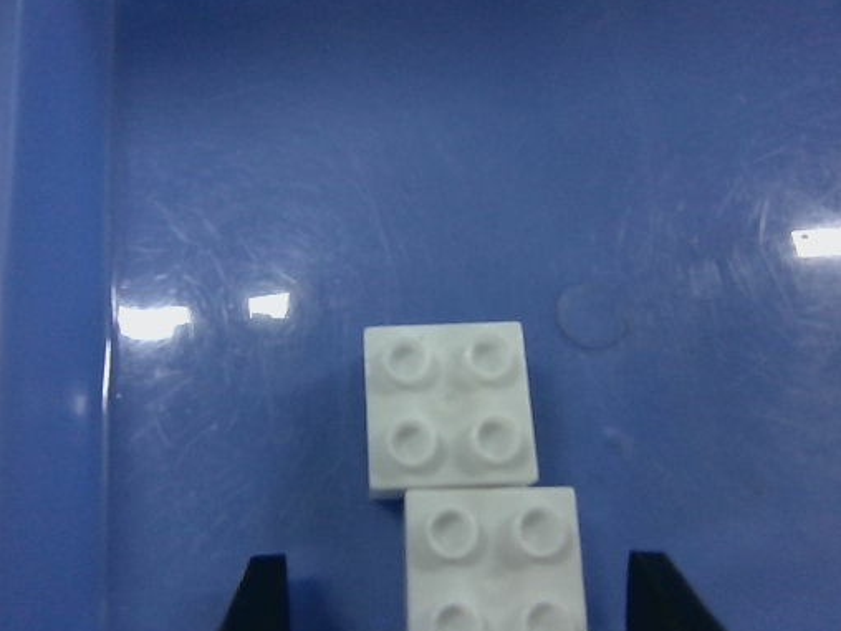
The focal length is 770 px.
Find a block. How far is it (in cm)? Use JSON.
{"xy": [497, 608], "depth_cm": 13.7}
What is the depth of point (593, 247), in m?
0.185
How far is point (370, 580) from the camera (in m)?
0.158
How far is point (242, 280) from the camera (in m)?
0.180
